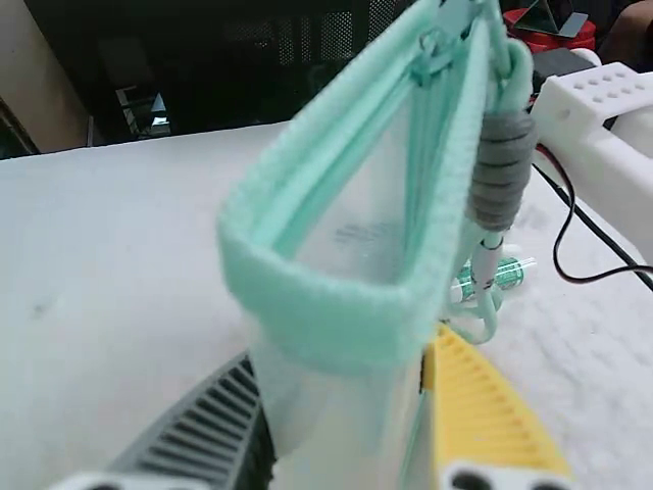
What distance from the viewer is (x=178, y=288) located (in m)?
0.337

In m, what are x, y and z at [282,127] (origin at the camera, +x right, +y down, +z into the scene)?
(-0.047, -0.130, 0.503)

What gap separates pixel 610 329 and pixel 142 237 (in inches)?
13.75

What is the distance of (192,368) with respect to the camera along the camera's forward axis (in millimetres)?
289

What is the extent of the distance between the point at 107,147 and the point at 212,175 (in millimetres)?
126

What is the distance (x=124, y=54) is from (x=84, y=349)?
1384mm

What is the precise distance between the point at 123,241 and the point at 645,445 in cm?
37.6

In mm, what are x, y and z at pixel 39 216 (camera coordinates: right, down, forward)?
(-246, -26, 397)

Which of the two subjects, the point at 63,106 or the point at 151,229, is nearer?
the point at 151,229

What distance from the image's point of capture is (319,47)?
651 millimetres

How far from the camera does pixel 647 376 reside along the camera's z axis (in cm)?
27.7

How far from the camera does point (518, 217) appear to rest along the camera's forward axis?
0.383 m

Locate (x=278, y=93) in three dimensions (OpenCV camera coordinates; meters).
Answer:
(-0.069, -0.225, 0.678)

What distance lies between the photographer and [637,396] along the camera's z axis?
26.8 cm

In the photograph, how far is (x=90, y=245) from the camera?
372 mm

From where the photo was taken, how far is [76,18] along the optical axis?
4.263 ft

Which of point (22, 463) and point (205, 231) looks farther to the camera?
point (205, 231)

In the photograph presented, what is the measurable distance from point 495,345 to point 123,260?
0.277m

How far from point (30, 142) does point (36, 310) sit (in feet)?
2.689

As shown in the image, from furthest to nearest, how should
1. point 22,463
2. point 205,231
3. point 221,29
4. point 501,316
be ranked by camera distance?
1. point 221,29
2. point 205,231
3. point 501,316
4. point 22,463

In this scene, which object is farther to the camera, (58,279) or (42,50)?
(42,50)

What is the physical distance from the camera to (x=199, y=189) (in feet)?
1.388

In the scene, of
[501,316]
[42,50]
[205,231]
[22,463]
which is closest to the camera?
[22,463]
